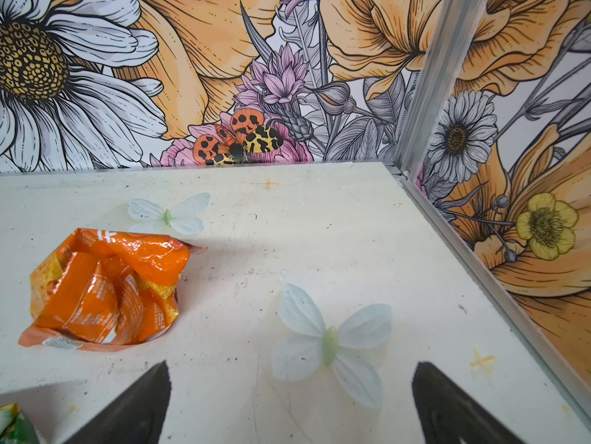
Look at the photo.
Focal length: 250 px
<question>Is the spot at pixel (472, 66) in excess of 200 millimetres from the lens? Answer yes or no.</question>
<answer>Yes.</answer>
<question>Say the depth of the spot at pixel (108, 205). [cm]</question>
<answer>~32.1 centimetres.</answer>
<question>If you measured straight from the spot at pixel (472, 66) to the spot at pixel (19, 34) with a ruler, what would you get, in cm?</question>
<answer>~57.7 centimetres.</answer>
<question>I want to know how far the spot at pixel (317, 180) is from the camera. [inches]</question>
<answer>~15.2 inches.</answer>
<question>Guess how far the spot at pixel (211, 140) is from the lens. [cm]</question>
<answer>~42.0 centimetres.</answer>
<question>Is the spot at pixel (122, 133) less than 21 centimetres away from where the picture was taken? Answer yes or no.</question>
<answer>No.</answer>
